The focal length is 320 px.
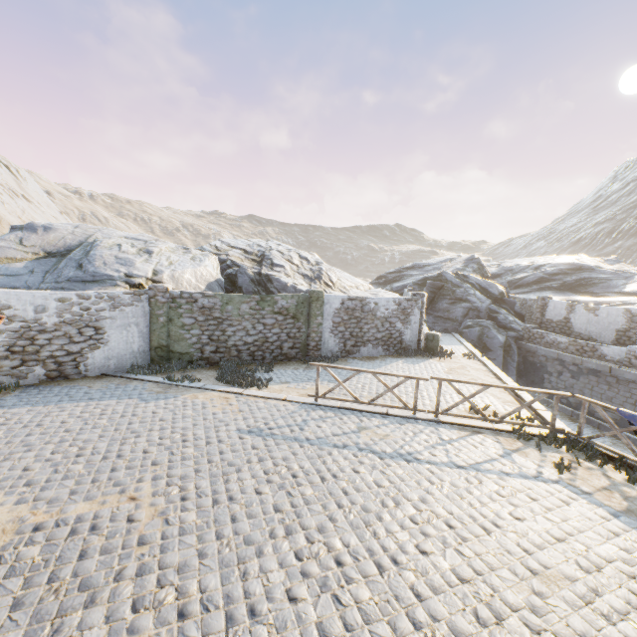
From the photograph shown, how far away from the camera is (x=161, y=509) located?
5.22 m

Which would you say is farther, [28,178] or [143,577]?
[28,178]

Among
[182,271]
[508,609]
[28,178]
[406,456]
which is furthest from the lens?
[28,178]

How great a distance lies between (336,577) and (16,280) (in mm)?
14452

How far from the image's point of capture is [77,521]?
193 inches

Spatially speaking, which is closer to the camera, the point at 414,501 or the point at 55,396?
the point at 414,501

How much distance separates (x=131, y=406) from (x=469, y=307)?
72.6 feet

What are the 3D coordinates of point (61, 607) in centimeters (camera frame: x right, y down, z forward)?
(-296, 332, 366)

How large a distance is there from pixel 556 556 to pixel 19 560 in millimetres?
7484

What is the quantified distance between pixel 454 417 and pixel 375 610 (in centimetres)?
639

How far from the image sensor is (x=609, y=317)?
17.7 m

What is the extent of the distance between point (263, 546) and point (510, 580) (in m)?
3.39

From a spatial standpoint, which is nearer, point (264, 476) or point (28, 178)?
point (264, 476)

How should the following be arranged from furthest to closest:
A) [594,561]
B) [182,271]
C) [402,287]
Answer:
1. [402,287]
2. [182,271]
3. [594,561]

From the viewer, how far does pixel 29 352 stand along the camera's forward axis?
10.0 metres

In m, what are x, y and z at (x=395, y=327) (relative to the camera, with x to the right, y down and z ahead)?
(3.92, 0.48, 16.20)

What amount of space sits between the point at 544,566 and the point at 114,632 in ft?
18.1

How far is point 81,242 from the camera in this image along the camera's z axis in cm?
1539

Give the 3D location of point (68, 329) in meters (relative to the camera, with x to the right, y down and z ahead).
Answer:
(-8.29, 0.38, 10.55)

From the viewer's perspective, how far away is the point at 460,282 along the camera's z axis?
25297 millimetres

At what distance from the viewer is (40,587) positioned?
3873 mm

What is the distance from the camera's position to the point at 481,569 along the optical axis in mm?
4418

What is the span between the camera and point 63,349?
10.5m
